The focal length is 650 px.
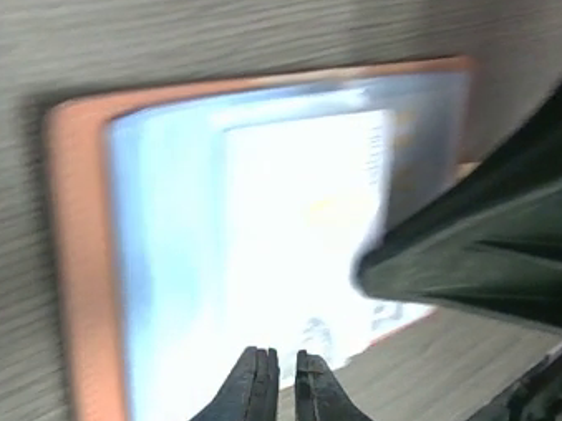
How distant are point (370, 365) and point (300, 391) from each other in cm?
15.6

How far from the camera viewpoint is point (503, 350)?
1.127 ft

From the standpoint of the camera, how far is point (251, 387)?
4.45 inches

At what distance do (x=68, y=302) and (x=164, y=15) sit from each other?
0.071 m

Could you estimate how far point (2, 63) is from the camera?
135 mm

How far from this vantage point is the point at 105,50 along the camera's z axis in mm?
149

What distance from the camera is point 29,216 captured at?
14.7cm

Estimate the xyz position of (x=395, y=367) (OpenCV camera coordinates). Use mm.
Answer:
(49, 67, 273)

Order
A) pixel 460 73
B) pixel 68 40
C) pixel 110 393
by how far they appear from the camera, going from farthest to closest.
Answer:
pixel 460 73
pixel 110 393
pixel 68 40

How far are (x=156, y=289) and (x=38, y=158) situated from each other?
4.4 centimetres

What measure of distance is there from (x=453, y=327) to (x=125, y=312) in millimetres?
181

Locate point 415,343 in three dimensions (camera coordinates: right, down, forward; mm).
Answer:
(59, 58, 278)

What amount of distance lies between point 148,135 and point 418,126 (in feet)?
0.348

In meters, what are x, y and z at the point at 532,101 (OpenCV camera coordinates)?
(0.109, -0.046, 0.283)

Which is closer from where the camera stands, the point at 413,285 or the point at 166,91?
the point at 166,91

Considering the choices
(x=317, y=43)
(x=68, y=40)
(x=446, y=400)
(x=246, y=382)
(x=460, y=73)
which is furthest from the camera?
(x=446, y=400)

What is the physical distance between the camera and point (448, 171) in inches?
9.86

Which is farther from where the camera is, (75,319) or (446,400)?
(446,400)

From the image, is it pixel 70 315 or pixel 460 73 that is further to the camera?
pixel 460 73

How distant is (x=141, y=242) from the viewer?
0.528ft

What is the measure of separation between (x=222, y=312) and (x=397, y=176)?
79mm

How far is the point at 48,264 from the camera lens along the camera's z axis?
0.153 meters

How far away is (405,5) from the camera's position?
8.30 inches
